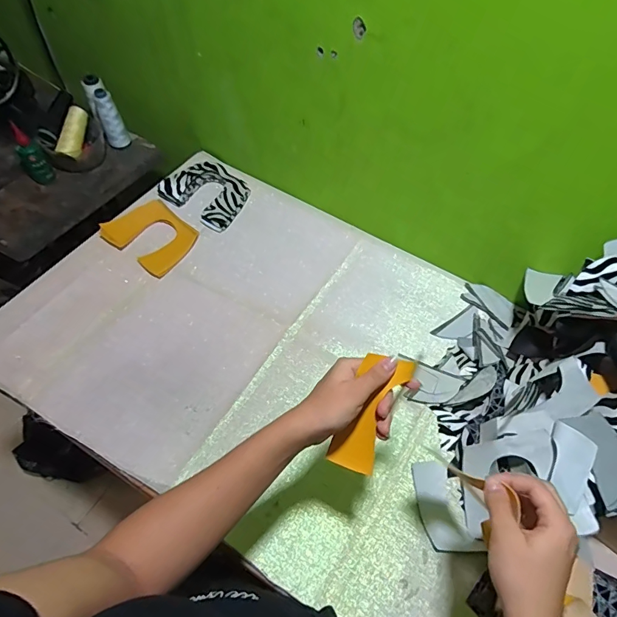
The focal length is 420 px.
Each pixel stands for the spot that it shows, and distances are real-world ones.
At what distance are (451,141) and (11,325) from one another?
2.517 ft

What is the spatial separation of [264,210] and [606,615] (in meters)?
0.854

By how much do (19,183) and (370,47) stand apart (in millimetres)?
753

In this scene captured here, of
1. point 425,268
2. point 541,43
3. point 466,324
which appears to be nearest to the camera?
point 541,43

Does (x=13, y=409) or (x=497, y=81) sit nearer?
(x=497, y=81)

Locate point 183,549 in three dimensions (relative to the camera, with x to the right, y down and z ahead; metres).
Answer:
(-0.103, 0.202, 0.338)

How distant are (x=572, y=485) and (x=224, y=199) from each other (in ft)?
2.541

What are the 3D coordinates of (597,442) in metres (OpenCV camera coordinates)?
(0.353, 0.164, 0.480)

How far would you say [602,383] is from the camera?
0.536m

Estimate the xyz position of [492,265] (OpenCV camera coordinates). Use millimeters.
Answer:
(335, -75, 755)

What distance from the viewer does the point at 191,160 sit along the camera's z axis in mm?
947

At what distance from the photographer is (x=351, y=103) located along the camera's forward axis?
696 mm

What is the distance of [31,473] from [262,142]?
1179 mm

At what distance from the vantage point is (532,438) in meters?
0.515

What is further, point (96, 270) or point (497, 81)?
point (96, 270)

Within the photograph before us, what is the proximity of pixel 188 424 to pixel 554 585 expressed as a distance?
0.510m

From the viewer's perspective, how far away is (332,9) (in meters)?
0.620

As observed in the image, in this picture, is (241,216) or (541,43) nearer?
(541,43)

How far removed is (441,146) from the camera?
2.216 feet

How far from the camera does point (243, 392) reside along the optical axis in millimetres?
665

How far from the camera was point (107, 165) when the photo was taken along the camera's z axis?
98.8 cm

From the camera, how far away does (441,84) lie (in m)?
0.606

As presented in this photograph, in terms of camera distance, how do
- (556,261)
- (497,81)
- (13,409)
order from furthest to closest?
(13,409)
(556,261)
(497,81)
